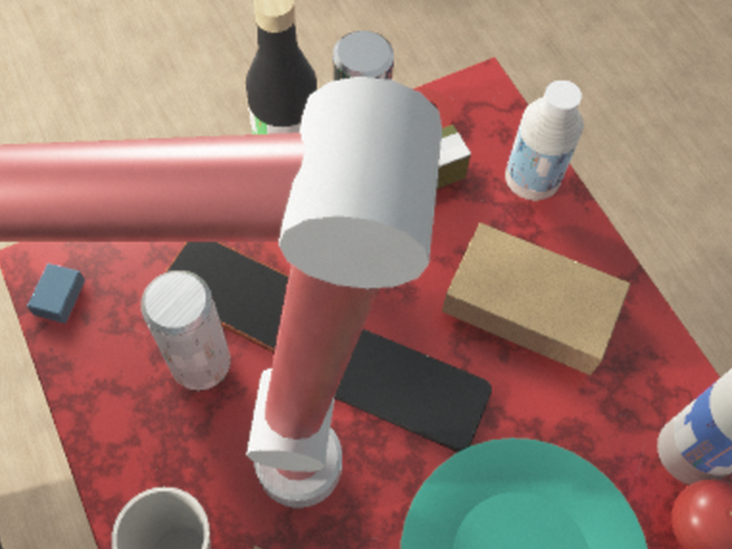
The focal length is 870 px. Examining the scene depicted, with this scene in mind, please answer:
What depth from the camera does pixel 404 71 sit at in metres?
1.730

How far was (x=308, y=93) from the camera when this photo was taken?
0.722 m

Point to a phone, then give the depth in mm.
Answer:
[414, 390], 751 mm

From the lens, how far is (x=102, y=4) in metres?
1.787

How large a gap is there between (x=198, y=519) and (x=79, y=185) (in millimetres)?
380

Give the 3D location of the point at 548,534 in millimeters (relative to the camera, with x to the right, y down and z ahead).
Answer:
(147, 209, 705)

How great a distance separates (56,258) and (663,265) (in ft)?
3.619

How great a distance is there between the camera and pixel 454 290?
761 millimetres

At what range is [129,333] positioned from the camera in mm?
776

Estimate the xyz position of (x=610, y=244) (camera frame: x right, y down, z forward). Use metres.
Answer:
(0.229, -0.028, 0.830)

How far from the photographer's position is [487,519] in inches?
27.91

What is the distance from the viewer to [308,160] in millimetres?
310

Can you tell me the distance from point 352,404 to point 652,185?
1069 mm

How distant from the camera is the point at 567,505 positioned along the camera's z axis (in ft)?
2.343

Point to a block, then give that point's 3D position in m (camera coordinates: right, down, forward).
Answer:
(56, 292), at (-0.275, 0.016, 0.768)
